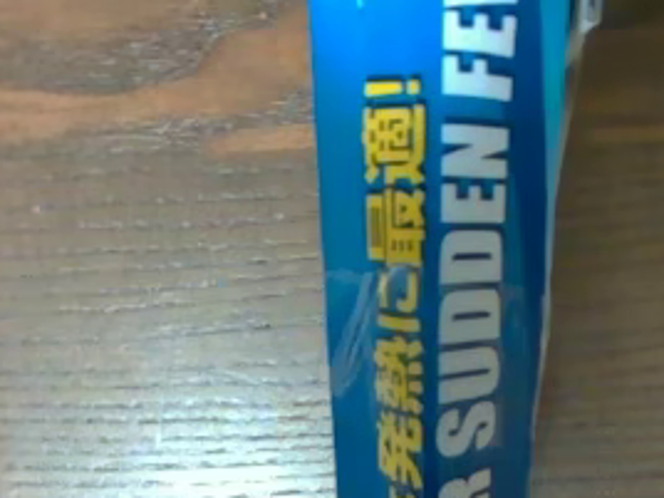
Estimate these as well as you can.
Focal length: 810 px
Need depth of pixel (239, 444) from the camera. Use inches.

About 7.0 in

Need depth of pixel (33, 162) from the camera. Use inches.

About 7.1 in

Need depth of pixel (189, 43) from the camera. Use inches.

About 6.8 in

Need depth of pixel (55, 340) from the camera. Use inches.

About 7.2 in

Need depth of pixel (239, 239) from the camera. Use inches.

About 6.8 in

Need depth of pixel (402, 283) from the camera. Use inches.

About 2.5 in

